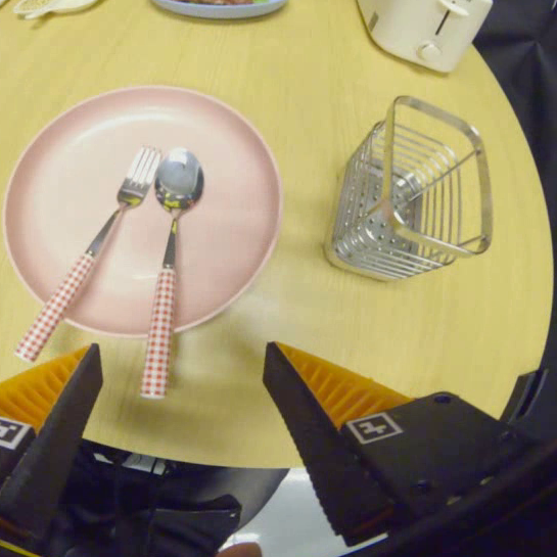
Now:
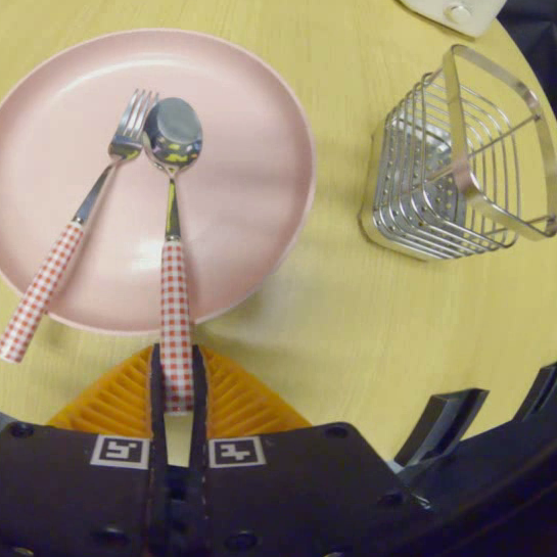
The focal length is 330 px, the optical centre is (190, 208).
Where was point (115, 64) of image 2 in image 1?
[121, 117]
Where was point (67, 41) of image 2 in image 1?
[79, 90]
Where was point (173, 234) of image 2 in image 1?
[168, 263]
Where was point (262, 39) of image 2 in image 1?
[246, 91]
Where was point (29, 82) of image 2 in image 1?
[48, 130]
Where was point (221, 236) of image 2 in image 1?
[205, 262]
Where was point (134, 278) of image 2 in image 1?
[133, 294]
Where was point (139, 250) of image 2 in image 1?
[139, 274]
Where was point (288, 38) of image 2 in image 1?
[270, 89]
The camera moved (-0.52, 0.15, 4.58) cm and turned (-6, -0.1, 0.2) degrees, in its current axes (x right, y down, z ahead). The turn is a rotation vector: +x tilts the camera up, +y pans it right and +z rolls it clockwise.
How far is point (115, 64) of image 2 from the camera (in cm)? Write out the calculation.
Match in image 1: (121, 117)
Lens distortion: too large to triangulate
Depth ≈ 21.2 cm
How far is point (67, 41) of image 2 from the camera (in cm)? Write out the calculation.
Match in image 1: (79, 90)
Lens distortion: too large to triangulate
Depth ≈ 24.1 cm
